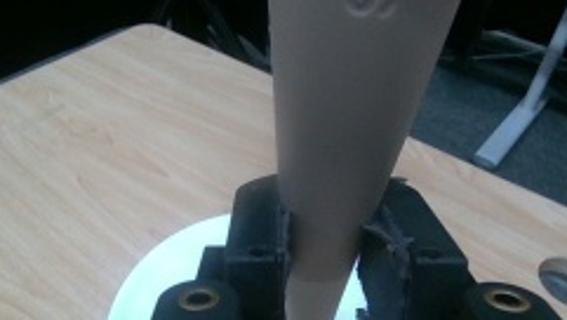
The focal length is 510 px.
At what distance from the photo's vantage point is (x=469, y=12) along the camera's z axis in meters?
1.763

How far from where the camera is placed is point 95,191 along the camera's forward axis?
16.72 inches

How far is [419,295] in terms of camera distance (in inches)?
2.92

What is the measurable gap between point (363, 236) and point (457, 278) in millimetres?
22

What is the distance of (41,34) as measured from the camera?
1.439m

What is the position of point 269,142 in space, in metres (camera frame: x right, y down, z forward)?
(-0.014, -0.016, 0.495)

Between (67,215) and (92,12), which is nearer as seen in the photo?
(67,215)

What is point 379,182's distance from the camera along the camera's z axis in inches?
3.28

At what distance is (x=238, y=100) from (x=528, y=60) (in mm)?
1665

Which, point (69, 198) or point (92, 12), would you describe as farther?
point (92, 12)

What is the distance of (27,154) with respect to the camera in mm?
457

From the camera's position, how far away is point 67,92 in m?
0.535

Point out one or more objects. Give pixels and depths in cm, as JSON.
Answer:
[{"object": "spatula", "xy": [356, 69], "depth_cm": 6.5}]

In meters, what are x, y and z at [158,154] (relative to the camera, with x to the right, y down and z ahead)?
(-0.115, -0.005, 0.468)

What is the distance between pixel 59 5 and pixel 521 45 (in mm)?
1601

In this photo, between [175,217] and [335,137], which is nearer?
[335,137]

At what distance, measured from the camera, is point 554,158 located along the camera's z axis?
1497 mm

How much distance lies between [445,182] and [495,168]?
1.054m
